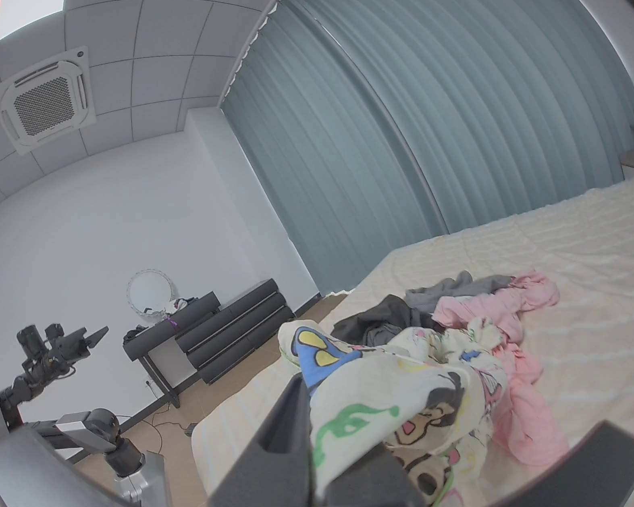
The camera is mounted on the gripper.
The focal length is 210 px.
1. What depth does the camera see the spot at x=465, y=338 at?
~294 mm
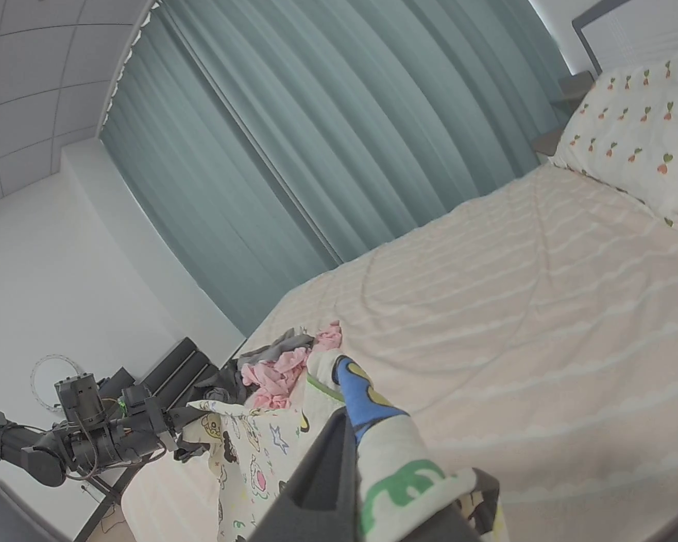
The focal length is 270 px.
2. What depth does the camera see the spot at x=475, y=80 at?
~1016 mm
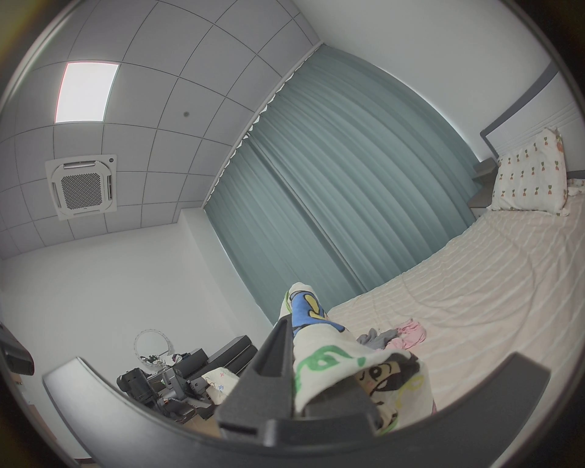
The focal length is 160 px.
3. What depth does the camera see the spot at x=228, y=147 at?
~2095 mm
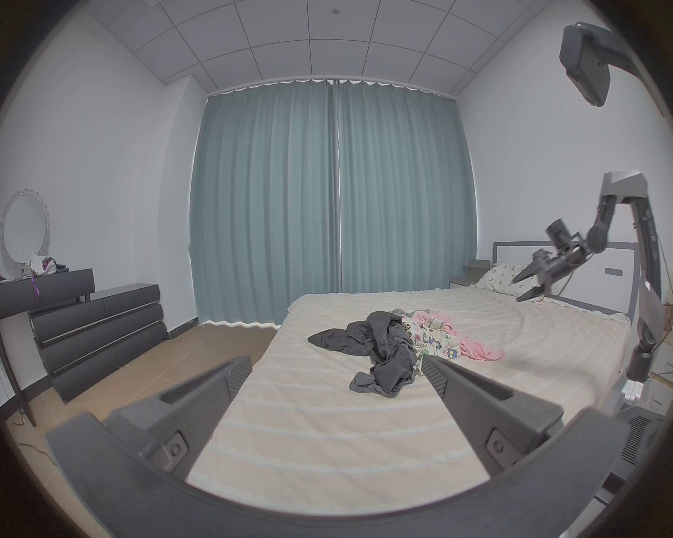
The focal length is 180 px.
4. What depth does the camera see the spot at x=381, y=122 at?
~1651 mm
